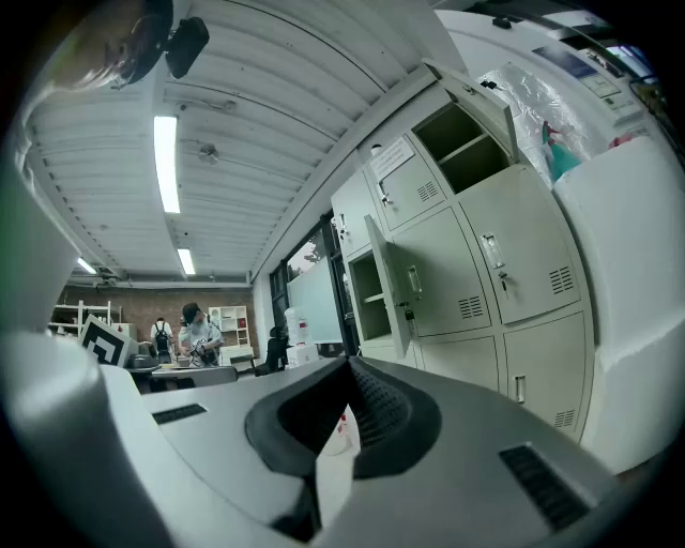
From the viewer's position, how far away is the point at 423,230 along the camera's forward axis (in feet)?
1.955

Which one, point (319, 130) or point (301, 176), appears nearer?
point (319, 130)

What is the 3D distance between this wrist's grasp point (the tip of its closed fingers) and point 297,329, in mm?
2096

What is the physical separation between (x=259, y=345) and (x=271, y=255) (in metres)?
2.909

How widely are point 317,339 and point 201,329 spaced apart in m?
1.795

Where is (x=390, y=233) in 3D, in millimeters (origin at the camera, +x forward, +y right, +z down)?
(714, 209, -192)

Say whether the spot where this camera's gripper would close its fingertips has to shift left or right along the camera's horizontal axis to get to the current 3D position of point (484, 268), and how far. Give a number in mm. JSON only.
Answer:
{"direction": "right", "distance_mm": 462}

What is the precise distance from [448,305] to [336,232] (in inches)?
79.47

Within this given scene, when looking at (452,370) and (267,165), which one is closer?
(452,370)

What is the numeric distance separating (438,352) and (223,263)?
4975 mm

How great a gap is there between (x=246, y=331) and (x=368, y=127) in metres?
5.529

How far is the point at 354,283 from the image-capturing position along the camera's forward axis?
882 mm

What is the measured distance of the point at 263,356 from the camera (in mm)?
4215

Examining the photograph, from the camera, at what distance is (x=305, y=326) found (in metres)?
2.103

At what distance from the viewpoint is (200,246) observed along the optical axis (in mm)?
2836

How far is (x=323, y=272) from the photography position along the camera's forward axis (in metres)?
2.558

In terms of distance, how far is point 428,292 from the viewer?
58.0cm

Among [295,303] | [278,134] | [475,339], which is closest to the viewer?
[475,339]

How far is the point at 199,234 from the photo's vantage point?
2.504 m

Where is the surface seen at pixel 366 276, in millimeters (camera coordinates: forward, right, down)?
(947, 130, 4)

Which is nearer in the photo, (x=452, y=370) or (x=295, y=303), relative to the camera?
(x=452, y=370)

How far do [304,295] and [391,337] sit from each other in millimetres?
2541

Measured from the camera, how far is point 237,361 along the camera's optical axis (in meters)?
3.799

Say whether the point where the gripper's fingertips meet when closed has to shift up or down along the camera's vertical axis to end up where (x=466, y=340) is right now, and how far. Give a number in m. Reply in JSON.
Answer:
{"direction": "down", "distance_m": 0.172}

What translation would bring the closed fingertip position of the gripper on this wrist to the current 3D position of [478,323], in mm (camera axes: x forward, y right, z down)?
(330, 453, 105)

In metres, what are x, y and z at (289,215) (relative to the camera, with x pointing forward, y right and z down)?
(2.567, -0.924, -1.018)

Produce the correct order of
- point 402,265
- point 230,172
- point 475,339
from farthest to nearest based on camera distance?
1. point 230,172
2. point 402,265
3. point 475,339
